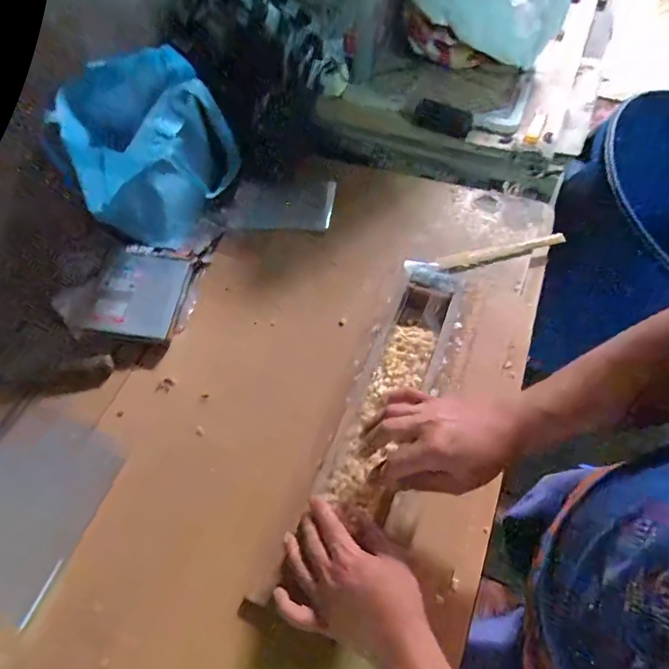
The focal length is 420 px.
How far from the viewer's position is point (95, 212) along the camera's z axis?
0.640m

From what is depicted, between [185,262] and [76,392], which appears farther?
[185,262]

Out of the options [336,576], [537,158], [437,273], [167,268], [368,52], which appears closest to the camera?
[336,576]

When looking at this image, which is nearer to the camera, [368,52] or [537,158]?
[537,158]

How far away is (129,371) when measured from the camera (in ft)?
2.082

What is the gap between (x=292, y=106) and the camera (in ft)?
2.564

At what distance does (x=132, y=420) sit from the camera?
2.039ft

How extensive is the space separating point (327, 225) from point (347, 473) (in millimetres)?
438

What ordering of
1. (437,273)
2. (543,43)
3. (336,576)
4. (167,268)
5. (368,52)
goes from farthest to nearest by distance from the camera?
(543,43), (368,52), (167,268), (437,273), (336,576)

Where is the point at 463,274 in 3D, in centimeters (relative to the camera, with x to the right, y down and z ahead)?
(19.9, -9.3, 64.3)

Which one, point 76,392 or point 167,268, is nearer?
point 76,392

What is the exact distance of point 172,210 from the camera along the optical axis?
27.31 inches

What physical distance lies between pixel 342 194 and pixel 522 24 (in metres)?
0.598

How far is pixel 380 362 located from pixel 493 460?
0.194 meters

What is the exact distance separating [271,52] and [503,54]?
62.7cm

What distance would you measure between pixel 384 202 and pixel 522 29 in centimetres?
58.1

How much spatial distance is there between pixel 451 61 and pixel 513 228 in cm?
42.7

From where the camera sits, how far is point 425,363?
54.0 centimetres

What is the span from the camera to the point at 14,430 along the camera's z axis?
1.962 ft

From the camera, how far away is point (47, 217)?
2.046ft

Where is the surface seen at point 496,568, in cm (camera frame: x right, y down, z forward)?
(43.4, 62.8, 112.2)

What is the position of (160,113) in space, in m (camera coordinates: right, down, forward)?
(-0.254, -0.322, 0.611)

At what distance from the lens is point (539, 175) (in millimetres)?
760
